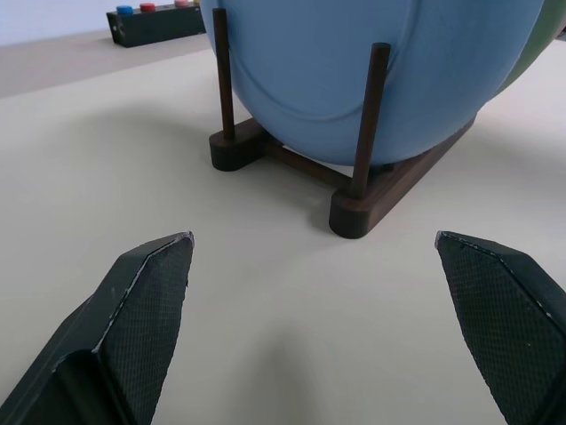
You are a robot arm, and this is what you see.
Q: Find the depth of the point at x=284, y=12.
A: 17 cm
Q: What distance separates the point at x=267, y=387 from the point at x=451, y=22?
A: 15 cm
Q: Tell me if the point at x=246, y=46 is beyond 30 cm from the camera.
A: no
